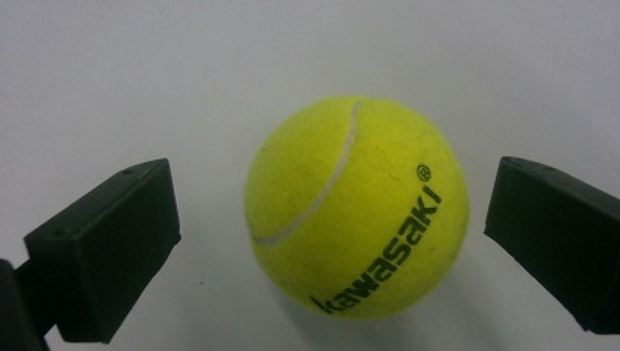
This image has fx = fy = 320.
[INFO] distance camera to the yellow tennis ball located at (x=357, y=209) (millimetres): 70
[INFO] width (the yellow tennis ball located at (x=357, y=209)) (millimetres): 59
